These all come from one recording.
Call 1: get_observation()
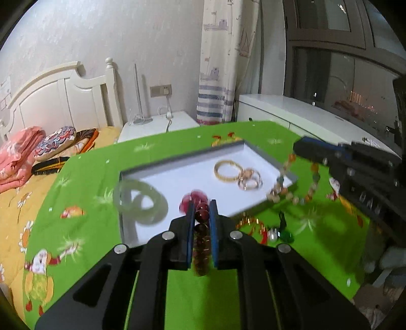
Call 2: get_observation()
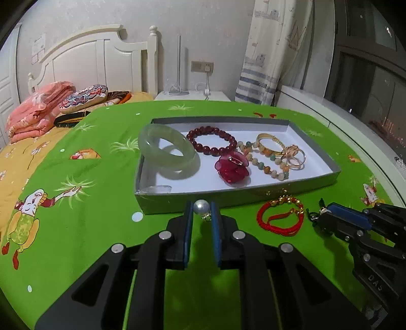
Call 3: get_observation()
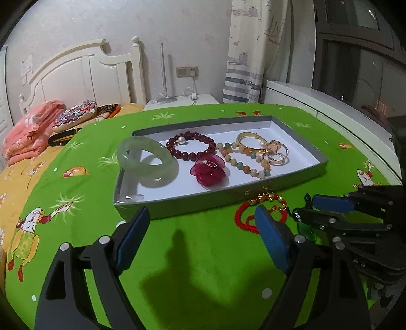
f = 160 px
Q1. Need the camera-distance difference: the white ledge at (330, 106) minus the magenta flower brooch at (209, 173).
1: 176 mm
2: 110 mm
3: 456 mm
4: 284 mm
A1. 1

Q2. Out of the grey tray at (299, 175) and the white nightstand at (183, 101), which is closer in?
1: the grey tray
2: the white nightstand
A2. 1

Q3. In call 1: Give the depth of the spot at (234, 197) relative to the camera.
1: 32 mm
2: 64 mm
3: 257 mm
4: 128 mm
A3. 3

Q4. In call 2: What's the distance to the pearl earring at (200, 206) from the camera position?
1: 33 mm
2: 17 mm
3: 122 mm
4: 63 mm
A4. 3

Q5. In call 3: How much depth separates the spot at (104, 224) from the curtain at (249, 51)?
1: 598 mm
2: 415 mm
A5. 1

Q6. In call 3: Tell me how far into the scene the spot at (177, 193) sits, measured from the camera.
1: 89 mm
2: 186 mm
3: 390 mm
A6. 2

